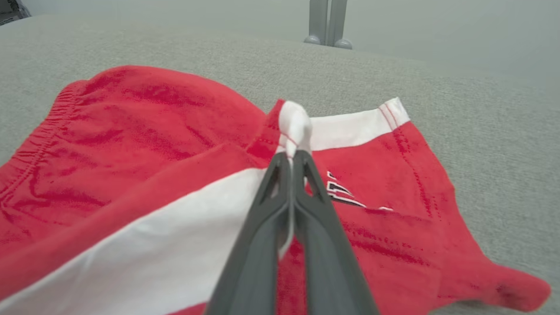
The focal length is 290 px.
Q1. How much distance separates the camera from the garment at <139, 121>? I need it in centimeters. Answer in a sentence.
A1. From the lens, the garment at <139, 121> is about 19.6 cm away.

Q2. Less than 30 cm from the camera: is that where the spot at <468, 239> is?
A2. Yes

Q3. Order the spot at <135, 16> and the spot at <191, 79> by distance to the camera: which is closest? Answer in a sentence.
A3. Between the spot at <135, 16> and the spot at <191, 79>, the one that comes first in depth is the spot at <191, 79>.

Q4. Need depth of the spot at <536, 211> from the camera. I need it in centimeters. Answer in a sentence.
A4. In this image, the depth of the spot at <536, 211> is roughly 17.6 cm.

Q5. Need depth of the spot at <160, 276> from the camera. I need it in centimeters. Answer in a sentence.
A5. The camera depth at the spot at <160, 276> is 12.8 cm.

